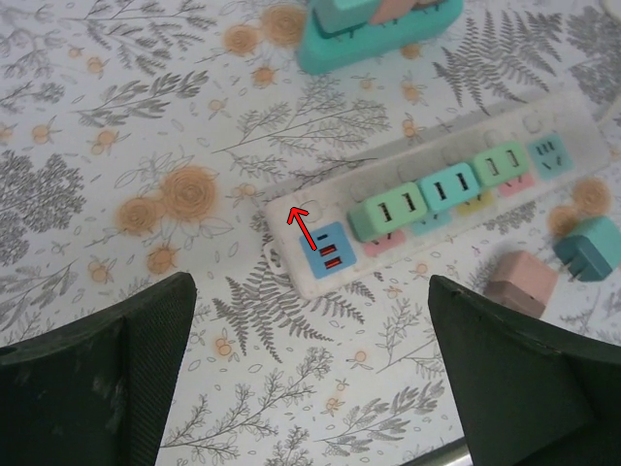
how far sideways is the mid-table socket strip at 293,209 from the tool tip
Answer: Roughly 1.2 centimeters left.
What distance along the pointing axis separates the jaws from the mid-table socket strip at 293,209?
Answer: 11.3 centimeters more.
